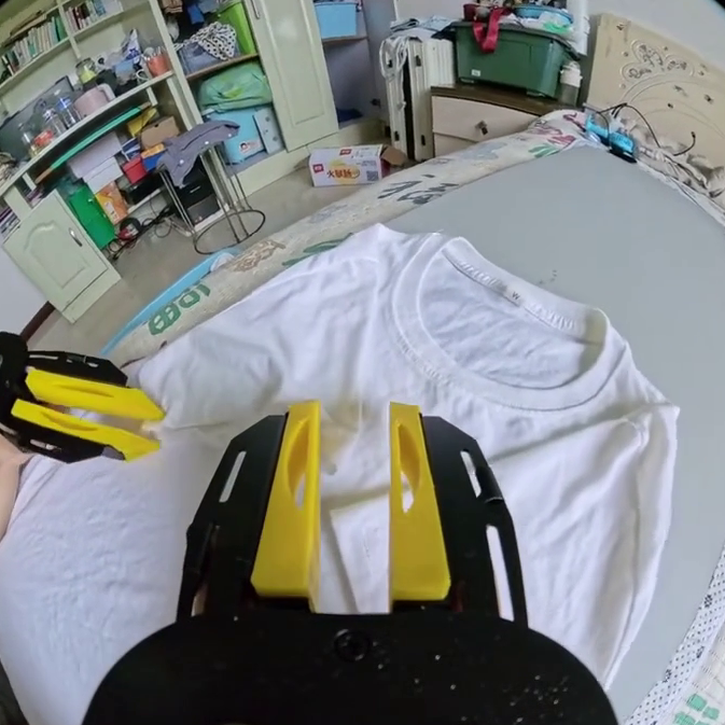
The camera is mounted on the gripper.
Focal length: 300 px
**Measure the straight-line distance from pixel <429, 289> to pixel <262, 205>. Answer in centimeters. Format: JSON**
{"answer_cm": 215.0}

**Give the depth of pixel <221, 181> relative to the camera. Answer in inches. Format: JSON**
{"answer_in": 78.1}

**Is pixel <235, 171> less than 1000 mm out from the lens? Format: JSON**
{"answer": false}

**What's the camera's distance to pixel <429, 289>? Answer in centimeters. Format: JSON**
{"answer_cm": 34.9}

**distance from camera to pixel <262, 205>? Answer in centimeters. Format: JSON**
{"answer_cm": 203.4}

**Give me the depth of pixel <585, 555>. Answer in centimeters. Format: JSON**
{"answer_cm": 16.8}

